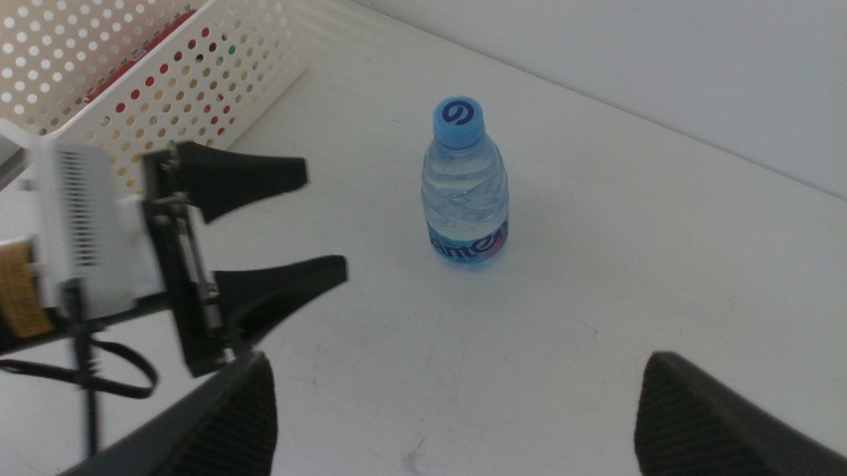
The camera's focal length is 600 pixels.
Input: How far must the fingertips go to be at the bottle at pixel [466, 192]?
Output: 297 mm.
